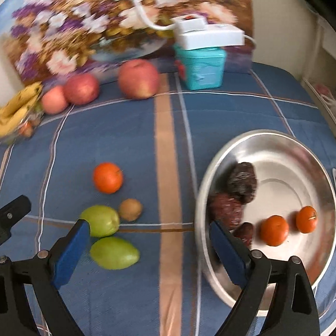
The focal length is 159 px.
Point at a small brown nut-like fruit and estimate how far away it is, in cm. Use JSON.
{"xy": [130, 209], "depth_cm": 17.2}
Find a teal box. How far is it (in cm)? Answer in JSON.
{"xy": [201, 68], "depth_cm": 20.6}
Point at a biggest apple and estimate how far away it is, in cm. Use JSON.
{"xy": [139, 79], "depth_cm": 22.1}
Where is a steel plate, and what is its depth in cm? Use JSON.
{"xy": [278, 144], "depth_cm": 16.3}
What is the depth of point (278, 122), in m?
0.196
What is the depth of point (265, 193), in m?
0.164
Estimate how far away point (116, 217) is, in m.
0.172
